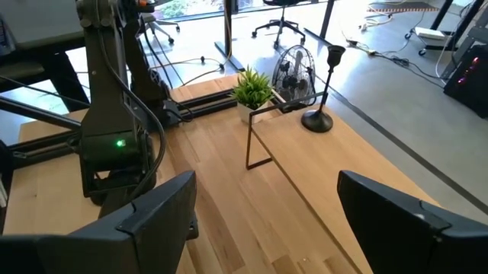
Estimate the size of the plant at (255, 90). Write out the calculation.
True span ~ 10.3 cm
Opposite edges: (238, 82), (271, 98)
Span in pixels = sqrt((271 - 238)**2 + (98 - 82)**2) = 37 px
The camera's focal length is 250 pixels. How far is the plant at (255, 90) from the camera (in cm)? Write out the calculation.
Depth = focal length * true span / span in pixels = 250 * 10.3 / 37 = 69.6 cm
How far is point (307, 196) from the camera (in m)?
0.410
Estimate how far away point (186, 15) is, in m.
3.544
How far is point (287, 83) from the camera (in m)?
1.871
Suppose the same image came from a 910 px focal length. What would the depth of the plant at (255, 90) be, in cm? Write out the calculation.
Depth = focal length * true span / span in pixels = 910 * 10.3 / 37 = 253.3 cm
